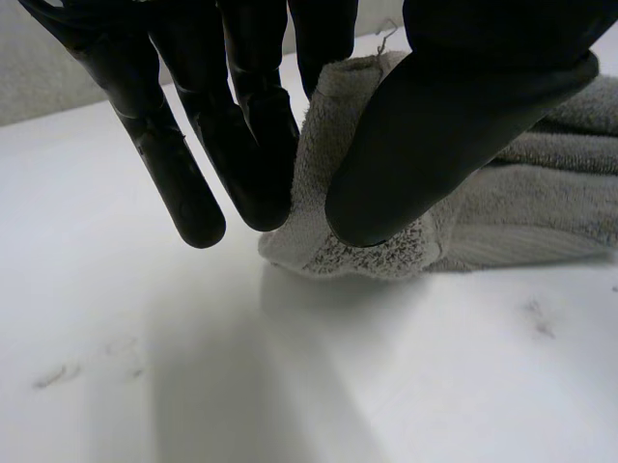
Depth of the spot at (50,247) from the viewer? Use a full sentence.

Looking through the camera, the spot at (50,247) is about 34.2 cm away.

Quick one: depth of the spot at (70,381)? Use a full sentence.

Measured from the camera, the spot at (70,381) is 25.2 cm away.

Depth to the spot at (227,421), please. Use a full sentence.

The z-distance from the camera to the spot at (227,421) is 23.0 cm.

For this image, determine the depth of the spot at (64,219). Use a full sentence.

The distance between the camera and the spot at (64,219) comes out to 37.3 cm.

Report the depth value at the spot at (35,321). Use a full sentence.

From the lens, the spot at (35,321) is about 28.5 cm away.

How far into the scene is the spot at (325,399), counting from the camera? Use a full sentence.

The distance between the camera and the spot at (325,399) comes out to 23.6 cm.

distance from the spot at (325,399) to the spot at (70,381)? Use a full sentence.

From the spot at (325,399) to the spot at (70,381) it is 17.2 cm.

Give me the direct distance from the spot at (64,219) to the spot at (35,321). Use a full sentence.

Between the spot at (64,219) and the spot at (35,321), the distance is 12.5 cm.

